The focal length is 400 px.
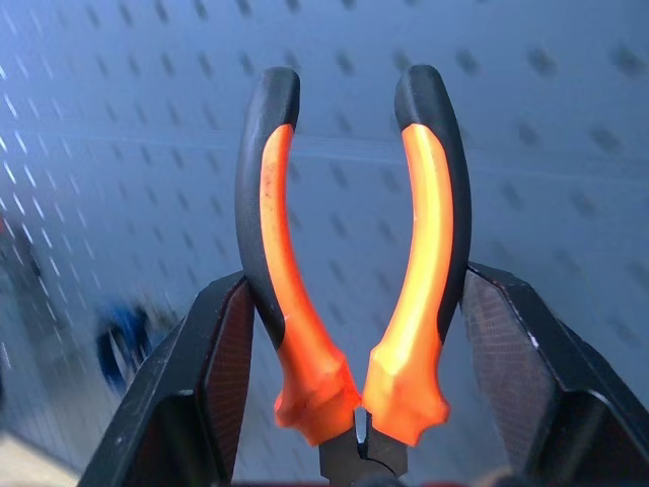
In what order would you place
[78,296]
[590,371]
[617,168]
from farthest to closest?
[78,296] > [617,168] > [590,371]

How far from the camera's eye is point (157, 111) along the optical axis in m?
0.204

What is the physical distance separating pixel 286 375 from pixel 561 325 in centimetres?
5.5

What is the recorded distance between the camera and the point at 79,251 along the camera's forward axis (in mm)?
269

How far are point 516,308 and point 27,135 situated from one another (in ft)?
0.982

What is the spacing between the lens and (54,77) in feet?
0.747

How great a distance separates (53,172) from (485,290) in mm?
273

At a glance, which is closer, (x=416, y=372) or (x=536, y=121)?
(x=416, y=372)

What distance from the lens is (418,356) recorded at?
0.270ft

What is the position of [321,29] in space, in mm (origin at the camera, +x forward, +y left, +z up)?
(153, -1, 83)

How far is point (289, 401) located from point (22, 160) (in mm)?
281

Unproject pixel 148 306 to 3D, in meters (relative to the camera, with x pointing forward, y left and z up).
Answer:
(0.255, 0.109, -0.040)

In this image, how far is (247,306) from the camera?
0.295 feet

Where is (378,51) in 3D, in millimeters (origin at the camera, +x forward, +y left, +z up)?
(147, -22, 71)

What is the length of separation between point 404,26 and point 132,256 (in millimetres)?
199

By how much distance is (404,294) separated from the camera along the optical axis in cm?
8.8

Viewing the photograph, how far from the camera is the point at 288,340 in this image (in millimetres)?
85

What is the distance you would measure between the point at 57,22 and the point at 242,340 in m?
0.226

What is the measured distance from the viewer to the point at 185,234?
0.221 meters

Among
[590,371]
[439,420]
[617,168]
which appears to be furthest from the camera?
[617,168]

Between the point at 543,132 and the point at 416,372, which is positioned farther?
the point at 543,132

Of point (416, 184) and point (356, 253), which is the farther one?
point (356, 253)

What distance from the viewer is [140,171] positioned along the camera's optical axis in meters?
0.220
